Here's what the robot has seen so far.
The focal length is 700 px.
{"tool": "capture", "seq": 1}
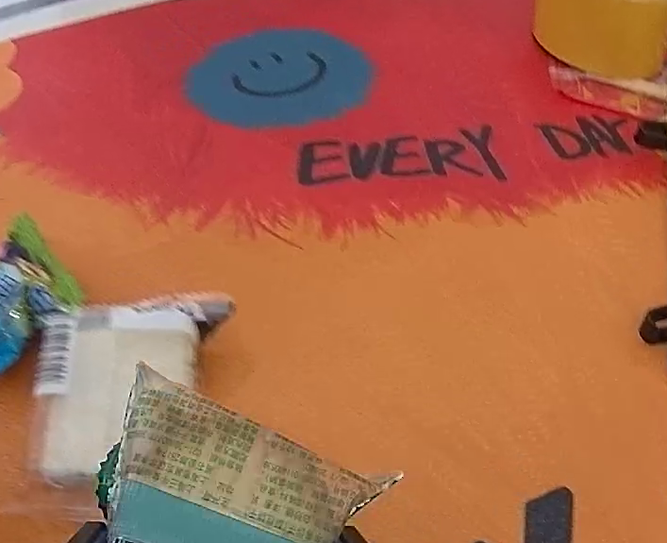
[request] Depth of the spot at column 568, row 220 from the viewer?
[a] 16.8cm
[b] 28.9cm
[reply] b
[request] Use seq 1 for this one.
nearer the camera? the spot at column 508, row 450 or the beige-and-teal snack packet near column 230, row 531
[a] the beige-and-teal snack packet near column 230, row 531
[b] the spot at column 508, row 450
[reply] a
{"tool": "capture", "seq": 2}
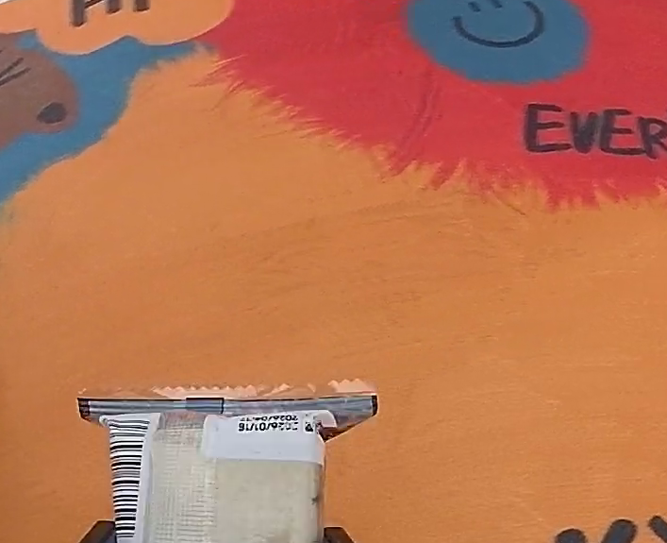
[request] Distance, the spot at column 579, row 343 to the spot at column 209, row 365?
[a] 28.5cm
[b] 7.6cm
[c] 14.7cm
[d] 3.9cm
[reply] c
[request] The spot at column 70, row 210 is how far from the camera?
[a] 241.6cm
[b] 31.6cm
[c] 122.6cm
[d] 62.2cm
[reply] b
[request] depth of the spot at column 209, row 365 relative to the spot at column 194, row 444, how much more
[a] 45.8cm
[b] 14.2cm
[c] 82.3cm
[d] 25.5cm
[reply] b
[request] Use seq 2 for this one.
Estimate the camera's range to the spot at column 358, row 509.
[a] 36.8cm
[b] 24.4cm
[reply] b
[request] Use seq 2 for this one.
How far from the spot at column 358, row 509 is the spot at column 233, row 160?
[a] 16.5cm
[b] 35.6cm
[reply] a
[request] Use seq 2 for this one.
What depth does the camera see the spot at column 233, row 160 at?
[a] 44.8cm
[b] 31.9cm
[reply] b
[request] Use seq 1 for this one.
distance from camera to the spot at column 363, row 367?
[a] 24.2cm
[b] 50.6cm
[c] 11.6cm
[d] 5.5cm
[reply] a
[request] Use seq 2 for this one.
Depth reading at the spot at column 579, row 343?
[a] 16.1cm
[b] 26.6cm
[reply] b
